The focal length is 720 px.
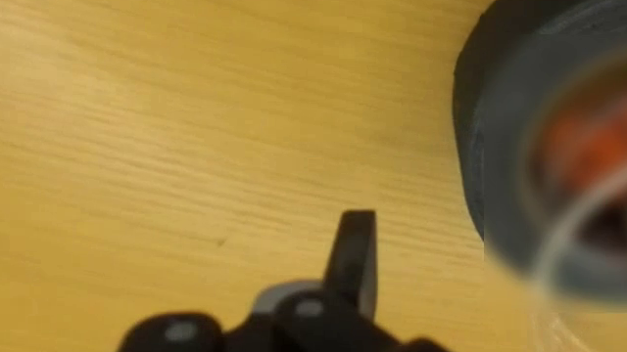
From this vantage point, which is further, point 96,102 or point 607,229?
point 96,102

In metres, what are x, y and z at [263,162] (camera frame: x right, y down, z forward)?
(-0.019, -0.005, 0.292)

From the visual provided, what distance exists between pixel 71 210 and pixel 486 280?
175 mm

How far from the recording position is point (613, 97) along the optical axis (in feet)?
0.685

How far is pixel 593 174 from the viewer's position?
0.220 metres

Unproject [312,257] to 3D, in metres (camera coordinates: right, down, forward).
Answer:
(0.000, 0.035, 0.315)

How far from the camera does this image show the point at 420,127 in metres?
0.276

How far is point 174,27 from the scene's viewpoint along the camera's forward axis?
265 millimetres

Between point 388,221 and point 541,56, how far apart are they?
0.116m

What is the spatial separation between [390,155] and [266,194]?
5.3 centimetres

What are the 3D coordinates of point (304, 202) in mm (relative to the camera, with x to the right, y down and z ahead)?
(-3, 11, 300)

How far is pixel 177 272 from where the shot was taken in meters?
0.325

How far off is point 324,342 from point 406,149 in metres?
0.180

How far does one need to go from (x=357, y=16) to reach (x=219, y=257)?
12.4 centimetres

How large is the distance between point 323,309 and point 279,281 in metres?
0.209

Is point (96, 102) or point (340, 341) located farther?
point (96, 102)

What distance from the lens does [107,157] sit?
29.7cm

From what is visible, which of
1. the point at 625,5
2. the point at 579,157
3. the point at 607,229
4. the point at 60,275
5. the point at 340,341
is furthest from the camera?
the point at 60,275

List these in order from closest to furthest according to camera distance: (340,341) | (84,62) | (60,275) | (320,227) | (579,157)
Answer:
(340,341) → (579,157) → (84,62) → (320,227) → (60,275)

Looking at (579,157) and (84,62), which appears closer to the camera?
(579,157)

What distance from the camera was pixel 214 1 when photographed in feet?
0.848

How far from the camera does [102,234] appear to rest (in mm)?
318

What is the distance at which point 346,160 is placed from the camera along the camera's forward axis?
287mm
